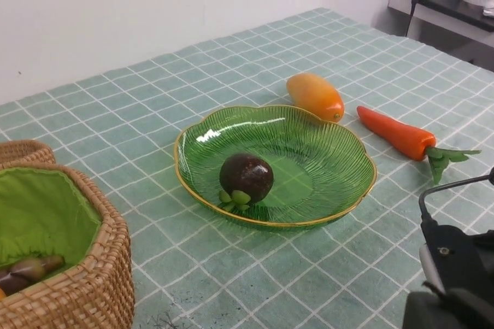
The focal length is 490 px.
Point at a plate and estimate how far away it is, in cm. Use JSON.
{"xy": [314, 152], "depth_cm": 69.4}
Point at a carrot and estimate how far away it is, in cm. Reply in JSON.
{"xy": [413, 141], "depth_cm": 71.5}
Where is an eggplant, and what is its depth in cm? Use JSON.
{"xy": [22, 274], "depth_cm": 43.7}
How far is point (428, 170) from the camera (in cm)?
72.6
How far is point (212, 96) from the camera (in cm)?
85.0
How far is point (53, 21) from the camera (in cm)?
76.2
